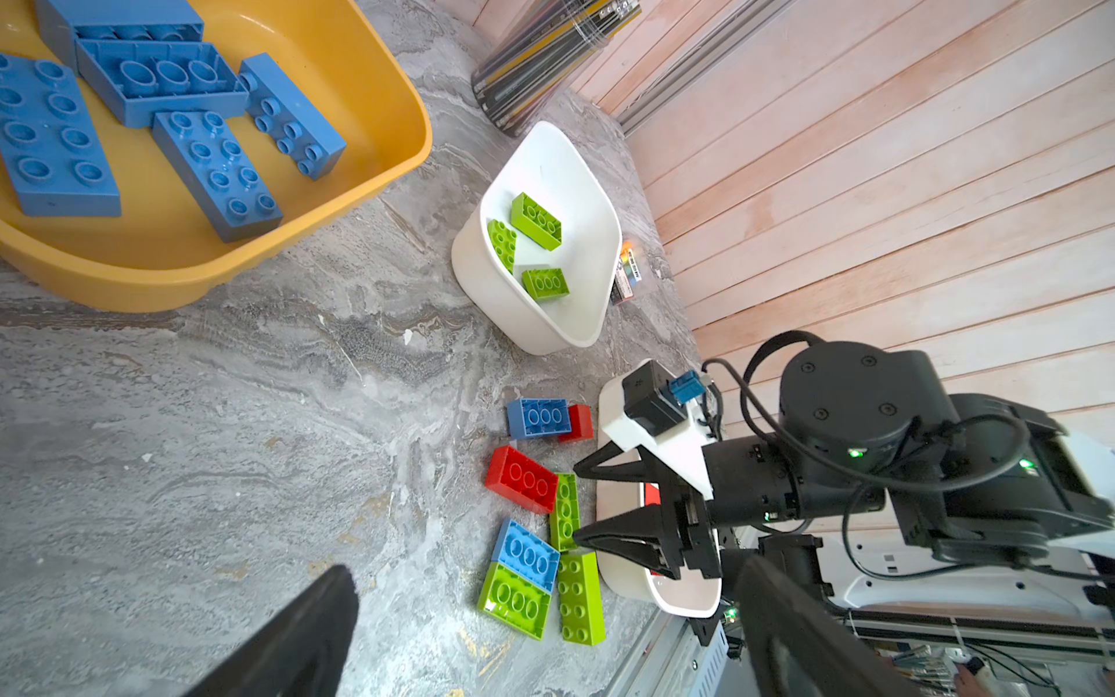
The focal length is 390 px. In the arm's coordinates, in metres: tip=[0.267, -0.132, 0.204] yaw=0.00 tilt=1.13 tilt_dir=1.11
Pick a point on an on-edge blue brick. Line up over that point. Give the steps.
On-edge blue brick: pixel (195, 139)
Where the gripper would land: (300, 584)
Gap right in the image ~ -0.117 m
Gap up in the image ~ 0.210 m
Image right, in the arm's axes = (cos(yaw), sin(yaw)) = (cos(0.00), sin(0.00)) = (1.000, 0.000)
Image up, in the arm's axes = (-sin(yaw), cos(yaw)) = (0.000, 1.000)
Move = gap right * image right + gap up * image up = -0.117 * (1.000, 0.000) + 0.210 * (0.000, 1.000) = (-0.117, 0.210) m
Goal = tip + move = (0.267, -0.132) + (-0.117, 0.210) = (0.150, 0.078) m
Length of the move = sqrt((-0.117)**2 + 0.210**2) = 0.240 m
Lined up before moving (within 0.02 m)? 0.240 >= 0.02, so no
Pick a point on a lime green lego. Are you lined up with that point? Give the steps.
Lime green lego: pixel (513, 599)
Where the gripper would land: (300, 584)
Gap right in the image ~ 0.149 m
Gap up in the image ~ -0.011 m
Image right, in the arm's axes = (cos(yaw), sin(yaw)) = (cos(0.00), sin(0.00)) = (1.000, 0.000)
Image up, in the arm's axes = (-sin(yaw), cos(yaw)) = (0.000, 1.000)
Move = gap right * image right + gap up * image up = 0.149 * (1.000, 0.000) + (-0.011) * (0.000, 1.000) = (0.149, -0.011) m
Goal = tip + move = (0.267, -0.132) + (0.149, -0.011) = (0.416, -0.143) m
Length of the move = sqrt(0.149**2 + (-0.011)**2) = 0.149 m
Lined up (within 0.02 m)? 0.149 >= 0.02, so no
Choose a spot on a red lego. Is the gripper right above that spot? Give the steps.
Red lego: pixel (520, 480)
Where the gripper would land: (300, 584)
Gap right in the image ~ 0.145 m
Gap up in the image ~ 0.070 m
Image right, in the arm's axes = (cos(yaw), sin(yaw)) = (cos(0.00), sin(0.00)) = (1.000, 0.000)
Image up, in the arm's axes = (-sin(yaw), cos(yaw)) = (0.000, 1.000)
Move = gap right * image right + gap up * image up = 0.145 * (1.000, 0.000) + 0.070 * (0.000, 1.000) = (0.145, 0.070) m
Goal = tip + move = (0.267, -0.132) + (0.145, 0.070) = (0.412, -0.062) m
Length of the move = sqrt(0.145**2 + 0.070**2) = 0.161 m
Lined up (within 0.02 m)? 0.161 >= 0.02, so no
